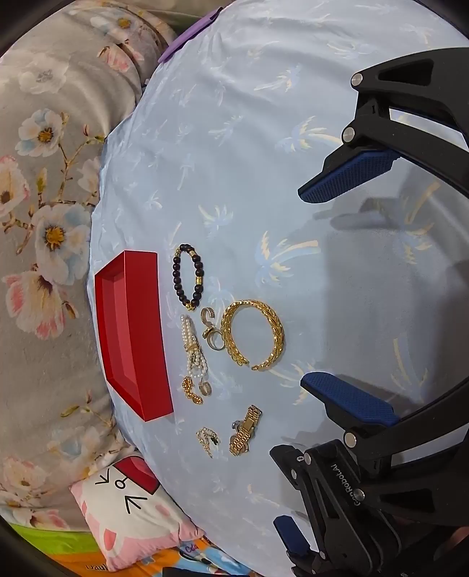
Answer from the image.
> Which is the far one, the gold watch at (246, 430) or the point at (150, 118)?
point at (150, 118)
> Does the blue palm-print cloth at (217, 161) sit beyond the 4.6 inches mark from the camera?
yes
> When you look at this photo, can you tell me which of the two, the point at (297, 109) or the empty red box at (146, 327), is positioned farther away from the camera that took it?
empty red box at (146, 327)
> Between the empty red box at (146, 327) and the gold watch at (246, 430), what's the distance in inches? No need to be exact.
7
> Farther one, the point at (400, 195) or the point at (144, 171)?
point at (144, 171)
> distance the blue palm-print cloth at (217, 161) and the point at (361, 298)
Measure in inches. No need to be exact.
7
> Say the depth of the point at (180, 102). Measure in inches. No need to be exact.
11
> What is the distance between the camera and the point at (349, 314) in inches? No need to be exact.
5
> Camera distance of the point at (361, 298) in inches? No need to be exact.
5
